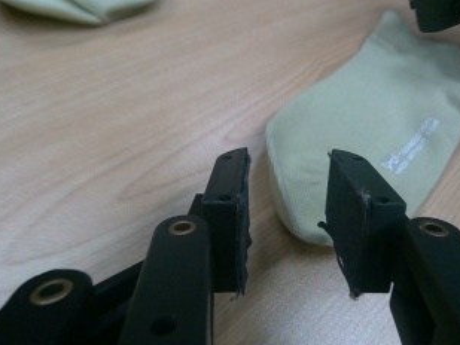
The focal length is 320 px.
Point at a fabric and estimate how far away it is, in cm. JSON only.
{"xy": [392, 110], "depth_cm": 17.7}
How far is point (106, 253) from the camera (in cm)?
10.7
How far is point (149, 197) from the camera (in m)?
0.121
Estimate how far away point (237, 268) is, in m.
0.079
